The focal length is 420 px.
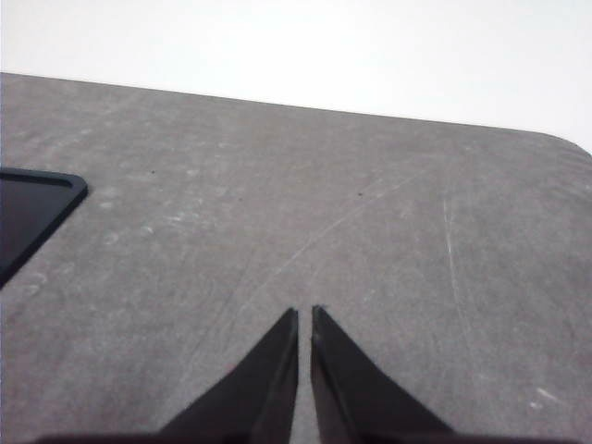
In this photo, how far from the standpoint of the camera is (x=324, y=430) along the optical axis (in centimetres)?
9.7

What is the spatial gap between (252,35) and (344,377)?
64.5 cm

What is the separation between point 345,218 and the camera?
0.41m

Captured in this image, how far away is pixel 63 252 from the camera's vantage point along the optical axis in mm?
327

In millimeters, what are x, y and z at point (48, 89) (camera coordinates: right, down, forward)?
(-386, -200, 636)

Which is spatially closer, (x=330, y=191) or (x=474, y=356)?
(x=474, y=356)

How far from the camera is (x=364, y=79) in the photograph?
671 mm

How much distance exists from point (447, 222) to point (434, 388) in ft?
0.69

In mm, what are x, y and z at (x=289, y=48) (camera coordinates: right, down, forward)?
(-23, -267, 648)

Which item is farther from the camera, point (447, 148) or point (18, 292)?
point (447, 148)

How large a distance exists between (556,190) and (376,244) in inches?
11.61

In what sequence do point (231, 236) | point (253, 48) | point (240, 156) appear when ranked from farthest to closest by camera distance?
point (253, 48) > point (240, 156) > point (231, 236)

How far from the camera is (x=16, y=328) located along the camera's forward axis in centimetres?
26.1

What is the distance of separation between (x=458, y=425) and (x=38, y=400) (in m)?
0.23

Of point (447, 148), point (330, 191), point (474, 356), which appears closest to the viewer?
point (474, 356)

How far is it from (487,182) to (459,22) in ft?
0.87

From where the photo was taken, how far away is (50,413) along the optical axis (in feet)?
0.72

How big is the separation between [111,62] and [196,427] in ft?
2.37

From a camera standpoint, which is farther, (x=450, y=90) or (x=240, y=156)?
(x=450, y=90)

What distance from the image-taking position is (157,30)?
63.9 cm

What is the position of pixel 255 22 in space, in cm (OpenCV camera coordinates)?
(-7.2, -29.7, 63.0)

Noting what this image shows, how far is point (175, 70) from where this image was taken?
672 mm

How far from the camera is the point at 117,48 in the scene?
655 millimetres
